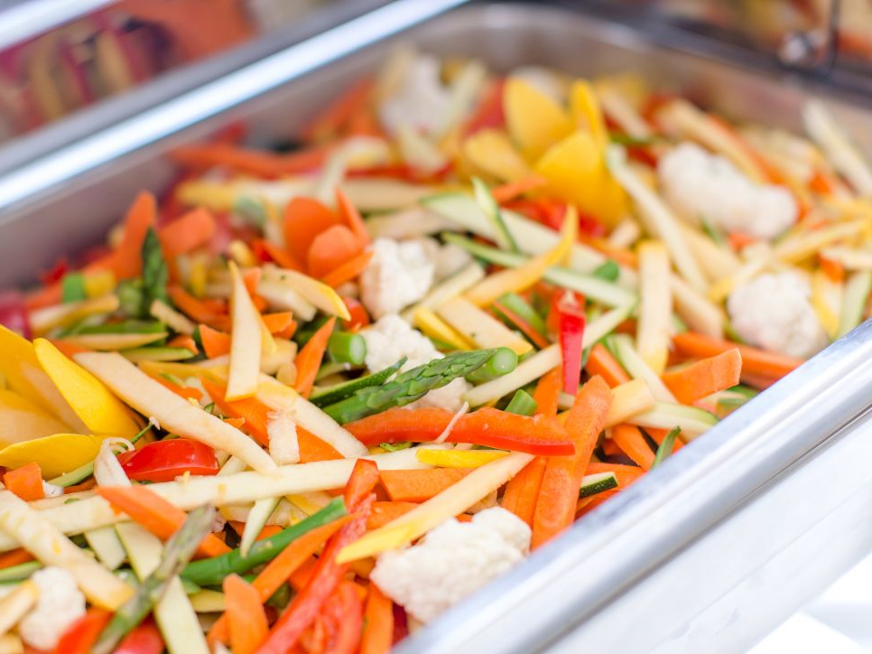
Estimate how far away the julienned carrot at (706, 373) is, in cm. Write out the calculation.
Edges: (665, 384), (741, 357)
Physical size ≈ 2.6 cm
Size in pixels = sqrt((741 - 665)^2 + (384 - 357)^2) = 81 px
Focal length ≈ 1750 px
Distance = focal length * physical size / size in pixels = 1750 * 2.6 / 81 = 56.2 cm
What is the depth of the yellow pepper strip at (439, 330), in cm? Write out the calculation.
Edges: (415, 308), (469, 349)
Physical size ≈ 2.2 cm
Size in pixels = sqrt((469 - 415)^2 + (349 - 308)^2) = 68 px
Distance = focal length * physical size / size in pixels = 1750 * 2.2 / 68 = 56.6 cm
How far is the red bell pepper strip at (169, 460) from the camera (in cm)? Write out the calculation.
Edges: (122, 466), (214, 453)
Physical size ≈ 2.8 cm
Size in pixels = sqrt((214 - 122)^2 + (466 - 453)^2) = 93 px
Distance = focal length * physical size / size in pixels = 1750 * 2.8 / 93 = 52.7 cm
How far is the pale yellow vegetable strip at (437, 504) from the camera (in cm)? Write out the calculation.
Edges: (343, 563), (531, 455)
Physical size ≈ 6.3 cm
Size in pixels = sqrt((531 - 343)^2 + (563 - 455)^2) = 217 px
Distance = focal length * physical size / size in pixels = 1750 * 6.3 / 217 = 50.8 cm
